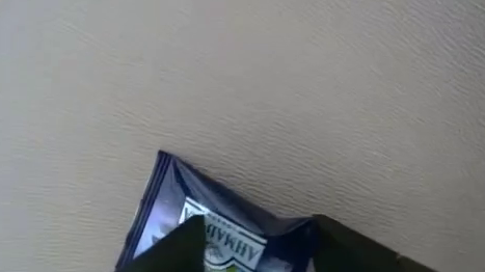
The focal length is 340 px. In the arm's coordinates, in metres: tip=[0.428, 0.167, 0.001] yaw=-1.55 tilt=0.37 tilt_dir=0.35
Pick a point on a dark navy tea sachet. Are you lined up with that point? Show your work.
Dark navy tea sachet: at (225, 255)
Going straight down, the gripper lands at: (260, 231)
Gap right in the image ~ -0.008 m
Gap up in the image ~ -0.004 m
Image right, in the arm's axes = (cos(yaw), sin(yaw)) = (cos(-1.55), sin(-1.55)) = (0.021, -1.000)
Image up, in the arm's axes = (-sin(yaw), cos(yaw)) = (1.000, 0.021)
Move = gap right * image right + gap up * image up = -0.008 * (0.021, -1.000) + (-0.004) * (1.000, 0.021) = (-0.004, 0.008) m
Target = tip + move = (0.428, 0.167) + (-0.004, 0.008) = (0.424, 0.175) m
Length of the move = sqrt((-0.004)**2 + 0.008**2) = 0.009 m
Lined up (within 0.02 m)? 0.009 < 0.02, so yes
